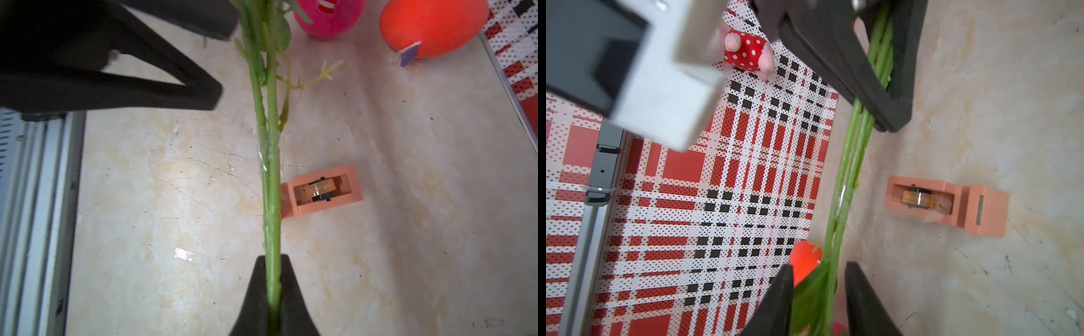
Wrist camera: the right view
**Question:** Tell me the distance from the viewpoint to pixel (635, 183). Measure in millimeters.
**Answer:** Its depth is about 391 mm.

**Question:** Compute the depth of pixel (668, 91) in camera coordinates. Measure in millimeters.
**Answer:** Estimated at 61 mm.

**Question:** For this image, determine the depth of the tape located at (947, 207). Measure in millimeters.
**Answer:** Around 219 mm.

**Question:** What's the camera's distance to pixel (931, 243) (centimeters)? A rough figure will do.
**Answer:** Pixel (931, 243) sits about 26 cm away.

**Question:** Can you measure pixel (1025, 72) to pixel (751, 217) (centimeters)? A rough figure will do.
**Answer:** Roughly 57 cm.

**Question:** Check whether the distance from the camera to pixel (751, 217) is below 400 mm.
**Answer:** no

